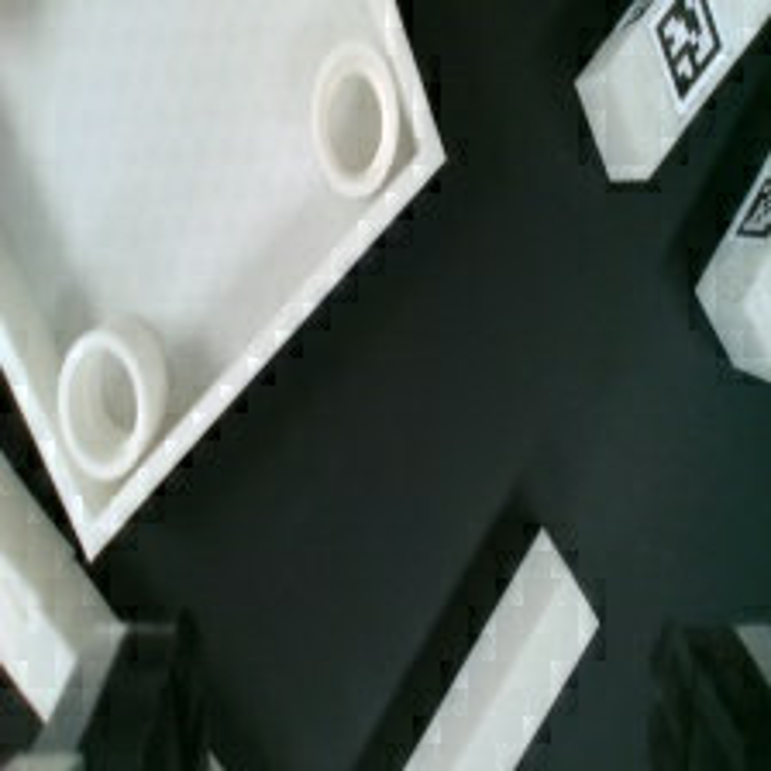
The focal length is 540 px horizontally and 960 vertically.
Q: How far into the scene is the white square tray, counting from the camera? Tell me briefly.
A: Estimated at 22.3 cm.
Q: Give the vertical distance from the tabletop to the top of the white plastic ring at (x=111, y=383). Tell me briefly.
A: Its top is 2.7 cm up.
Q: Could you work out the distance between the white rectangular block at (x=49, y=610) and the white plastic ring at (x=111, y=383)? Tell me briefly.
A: Close to 5.6 cm.
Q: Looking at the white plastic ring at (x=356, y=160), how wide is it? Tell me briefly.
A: Probably around 3.1 cm.
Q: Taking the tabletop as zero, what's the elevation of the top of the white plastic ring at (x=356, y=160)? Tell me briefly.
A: Its top is 3.0 cm up.
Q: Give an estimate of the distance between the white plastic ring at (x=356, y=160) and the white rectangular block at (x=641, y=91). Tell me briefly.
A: About 11.3 cm, straight-line.
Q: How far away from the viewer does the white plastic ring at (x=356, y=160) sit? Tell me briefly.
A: Approximately 22.4 cm.
